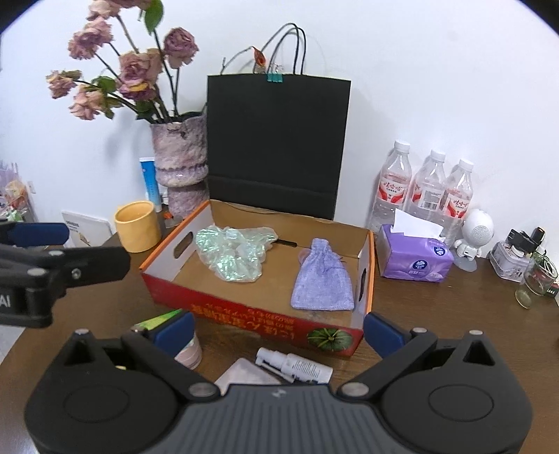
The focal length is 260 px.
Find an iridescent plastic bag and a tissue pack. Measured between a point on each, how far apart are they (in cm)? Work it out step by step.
Iridescent plastic bag: pixel (232, 257), depth ~ 42.5 cm
Tissue pack: pixel (414, 258), depth ~ 42.2 cm
Gap in the image plane ~ 31.9 cm
Depth gap = 42.5 - 42.2 = 0.3 cm
Distance = sqrt(gap in the image plane**2 + depth gap**2) = sqrt(31.9**2 + 0.3**2) = 31.9 cm
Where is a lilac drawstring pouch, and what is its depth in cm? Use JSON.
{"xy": [323, 279], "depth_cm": 42.2}
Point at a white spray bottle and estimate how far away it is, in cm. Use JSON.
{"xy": [293, 365], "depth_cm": 29.6}
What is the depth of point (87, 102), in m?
0.316
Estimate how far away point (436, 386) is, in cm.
5.1
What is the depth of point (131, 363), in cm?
7.5
